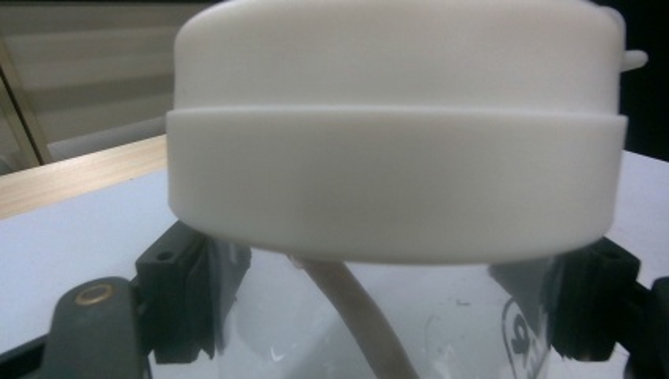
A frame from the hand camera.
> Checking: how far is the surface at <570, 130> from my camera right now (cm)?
5.0 centimetres
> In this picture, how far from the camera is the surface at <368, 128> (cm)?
4.6 centimetres
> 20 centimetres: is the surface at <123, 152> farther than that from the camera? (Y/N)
Y
